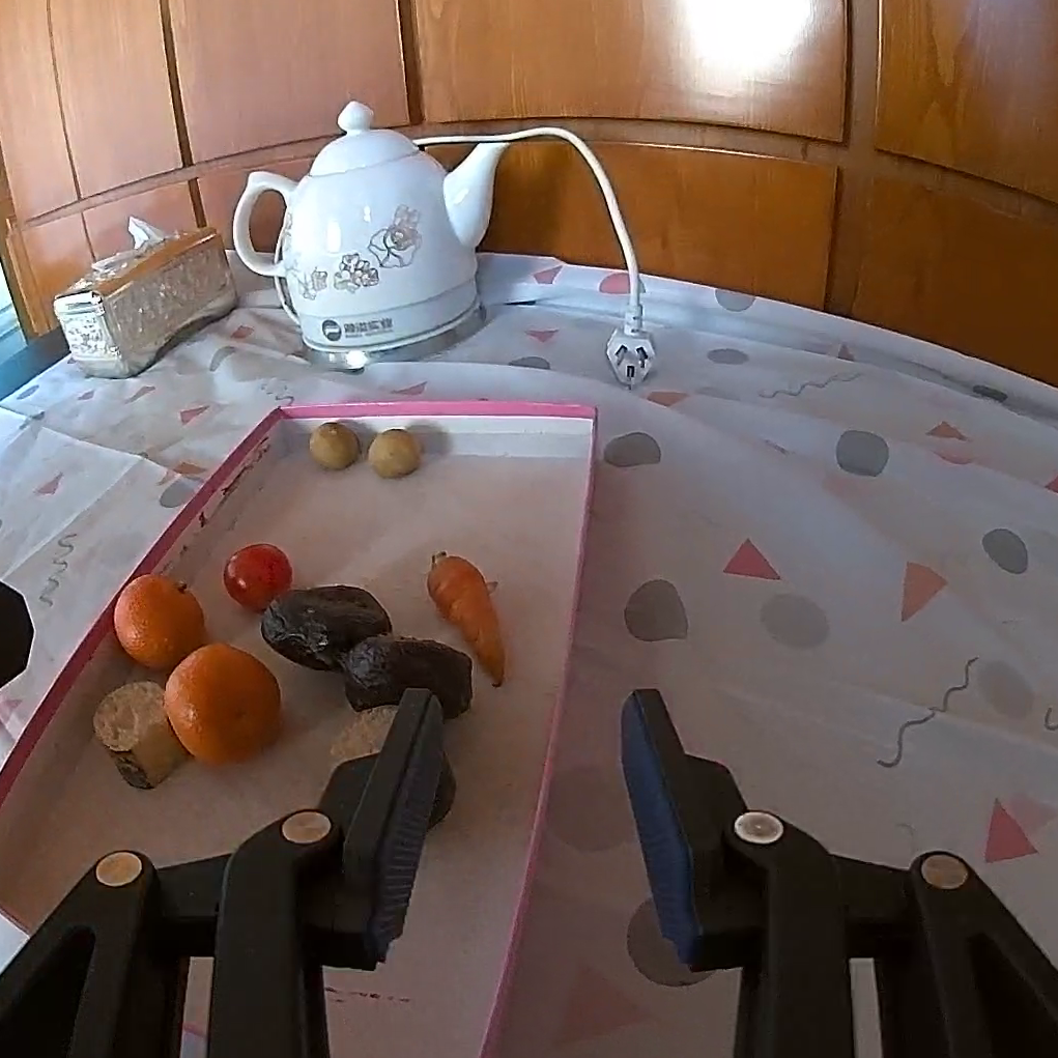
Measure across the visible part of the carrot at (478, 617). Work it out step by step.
Real size ≈ 4.5 cm
Endpoints: (432, 561), (505, 650)
Size in pixels = √((505 − 432)² + (650 − 561)²) = 115 px
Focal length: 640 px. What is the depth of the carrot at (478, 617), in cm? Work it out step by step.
Distance from the camera = focal length × real size ÷ size in pixels = 640 × 4.5 ÷ 115 = 25.0 cm
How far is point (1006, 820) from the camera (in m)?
0.165
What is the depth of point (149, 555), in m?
0.248
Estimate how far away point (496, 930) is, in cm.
15.5
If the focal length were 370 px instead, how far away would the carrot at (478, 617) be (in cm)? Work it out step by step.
Distance from the camera = focal length × real size ÷ size in pixels = 370 × 4.5 ÷ 115 = 14.5 cm
